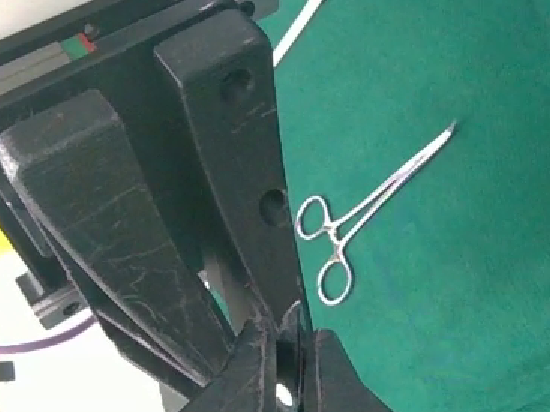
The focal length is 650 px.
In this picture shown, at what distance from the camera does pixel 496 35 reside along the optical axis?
0.28 m

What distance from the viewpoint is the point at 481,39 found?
0.944 ft

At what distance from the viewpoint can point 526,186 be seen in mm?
261

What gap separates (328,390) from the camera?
0.10 m

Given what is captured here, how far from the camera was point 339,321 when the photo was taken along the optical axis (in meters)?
0.35

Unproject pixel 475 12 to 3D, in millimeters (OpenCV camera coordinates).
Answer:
(90, -86, 293)

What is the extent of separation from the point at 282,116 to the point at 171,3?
268mm

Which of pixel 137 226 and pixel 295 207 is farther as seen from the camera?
pixel 295 207

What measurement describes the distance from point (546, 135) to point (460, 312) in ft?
0.27

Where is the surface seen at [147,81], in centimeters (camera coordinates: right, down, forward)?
(-2.6, -2.5, 13.8)

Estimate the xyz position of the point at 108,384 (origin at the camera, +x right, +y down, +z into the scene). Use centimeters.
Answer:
(-15.6, 16.8, 60.4)

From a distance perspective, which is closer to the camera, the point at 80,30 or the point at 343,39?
the point at 80,30

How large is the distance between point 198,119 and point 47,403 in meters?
0.71

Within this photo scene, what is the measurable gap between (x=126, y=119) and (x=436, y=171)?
195mm

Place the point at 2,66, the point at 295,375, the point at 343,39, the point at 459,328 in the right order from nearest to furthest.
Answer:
the point at 295,375
the point at 2,66
the point at 459,328
the point at 343,39

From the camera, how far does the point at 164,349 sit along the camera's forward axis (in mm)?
155

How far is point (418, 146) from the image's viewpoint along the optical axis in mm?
313

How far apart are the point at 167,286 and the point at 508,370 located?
0.17 meters

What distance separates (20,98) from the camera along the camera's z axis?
0.416ft

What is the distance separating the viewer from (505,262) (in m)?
0.27

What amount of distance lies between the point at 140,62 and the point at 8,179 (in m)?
0.04

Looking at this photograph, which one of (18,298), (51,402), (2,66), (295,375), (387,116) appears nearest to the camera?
(295,375)
